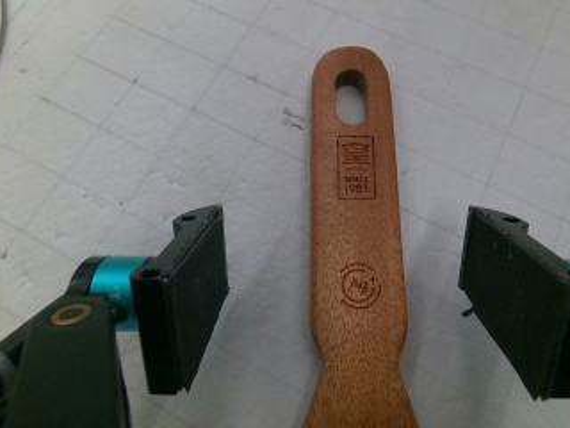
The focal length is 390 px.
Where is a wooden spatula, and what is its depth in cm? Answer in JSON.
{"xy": [360, 398], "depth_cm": 9.3}
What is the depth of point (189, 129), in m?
0.125
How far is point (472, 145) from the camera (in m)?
0.124
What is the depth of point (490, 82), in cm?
13.1
